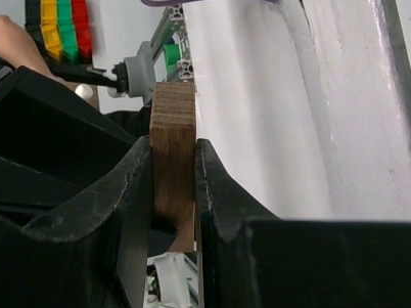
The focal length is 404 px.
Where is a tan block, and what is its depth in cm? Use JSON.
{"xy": [173, 114], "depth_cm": 13.2}
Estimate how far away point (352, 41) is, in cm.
31.9
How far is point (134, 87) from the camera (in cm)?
102.5
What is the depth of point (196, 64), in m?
0.76
